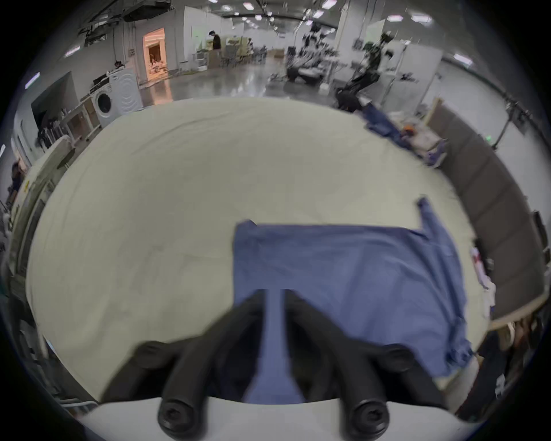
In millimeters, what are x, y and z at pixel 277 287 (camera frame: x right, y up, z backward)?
(3, -89, -206)

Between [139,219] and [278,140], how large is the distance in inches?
14.61

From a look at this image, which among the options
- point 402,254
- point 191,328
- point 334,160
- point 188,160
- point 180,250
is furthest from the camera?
point 334,160

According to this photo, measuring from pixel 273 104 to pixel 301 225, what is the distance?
0.577m

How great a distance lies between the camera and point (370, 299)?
0.675 ft

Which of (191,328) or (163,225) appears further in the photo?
(163,225)

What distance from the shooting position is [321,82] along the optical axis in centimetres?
275.9

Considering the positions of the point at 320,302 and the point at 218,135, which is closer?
the point at 320,302

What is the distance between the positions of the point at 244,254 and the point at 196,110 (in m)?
0.608

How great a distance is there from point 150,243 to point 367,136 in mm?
735

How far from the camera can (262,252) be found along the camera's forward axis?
0.231 m

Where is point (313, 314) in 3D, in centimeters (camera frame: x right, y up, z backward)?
(1.9, -4.7, -7.2)

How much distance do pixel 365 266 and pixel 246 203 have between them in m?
0.226

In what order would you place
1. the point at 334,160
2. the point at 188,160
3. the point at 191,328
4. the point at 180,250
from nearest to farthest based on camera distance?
the point at 191,328, the point at 180,250, the point at 188,160, the point at 334,160

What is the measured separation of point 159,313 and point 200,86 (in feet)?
12.271

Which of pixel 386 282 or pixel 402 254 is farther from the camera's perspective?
pixel 402 254

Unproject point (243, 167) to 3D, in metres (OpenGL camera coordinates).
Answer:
(-0.066, 0.113, -0.323)

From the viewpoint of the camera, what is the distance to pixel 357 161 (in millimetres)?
396

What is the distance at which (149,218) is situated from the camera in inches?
9.24

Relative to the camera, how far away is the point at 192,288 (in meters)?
0.190

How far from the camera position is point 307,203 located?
289 mm

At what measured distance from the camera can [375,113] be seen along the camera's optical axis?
61.9 cm

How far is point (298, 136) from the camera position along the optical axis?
16.60 inches
